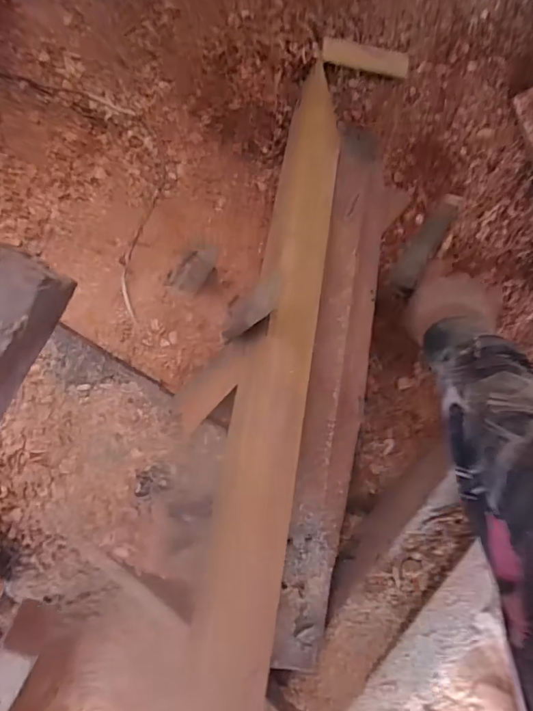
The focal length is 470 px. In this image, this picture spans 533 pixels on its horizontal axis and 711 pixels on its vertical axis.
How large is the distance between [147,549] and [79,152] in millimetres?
466

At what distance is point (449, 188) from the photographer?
714mm

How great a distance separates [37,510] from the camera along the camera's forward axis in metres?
0.45

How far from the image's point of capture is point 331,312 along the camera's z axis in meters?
0.55

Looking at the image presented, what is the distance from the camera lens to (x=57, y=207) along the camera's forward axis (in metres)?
0.55

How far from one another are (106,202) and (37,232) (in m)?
0.09

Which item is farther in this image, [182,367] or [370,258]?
[370,258]

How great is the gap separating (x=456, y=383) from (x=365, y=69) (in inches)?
20.09

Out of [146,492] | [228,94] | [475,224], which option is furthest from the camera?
[475,224]

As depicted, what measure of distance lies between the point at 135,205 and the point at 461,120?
48.6 cm

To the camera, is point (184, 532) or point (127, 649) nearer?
point (184, 532)

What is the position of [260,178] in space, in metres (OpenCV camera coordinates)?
(-0.009, -0.247, 0.656)

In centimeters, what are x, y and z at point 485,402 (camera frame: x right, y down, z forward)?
(16.0, 3.4, 34.1)

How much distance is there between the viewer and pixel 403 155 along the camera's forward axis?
0.70 metres

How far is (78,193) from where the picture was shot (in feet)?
1.84

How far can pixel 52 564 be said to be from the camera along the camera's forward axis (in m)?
0.48

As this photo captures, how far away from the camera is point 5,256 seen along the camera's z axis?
236 millimetres

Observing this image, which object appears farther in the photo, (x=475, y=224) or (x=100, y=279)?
(x=475, y=224)

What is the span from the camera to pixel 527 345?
76.2 centimetres

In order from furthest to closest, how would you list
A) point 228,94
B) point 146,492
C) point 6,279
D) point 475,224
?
point 475,224
point 228,94
point 146,492
point 6,279

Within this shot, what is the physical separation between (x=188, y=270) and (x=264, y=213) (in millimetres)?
180

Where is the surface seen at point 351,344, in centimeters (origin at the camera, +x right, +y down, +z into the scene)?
(9.7, -1.3, 53.4)

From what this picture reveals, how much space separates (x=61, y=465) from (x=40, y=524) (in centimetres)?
6.4
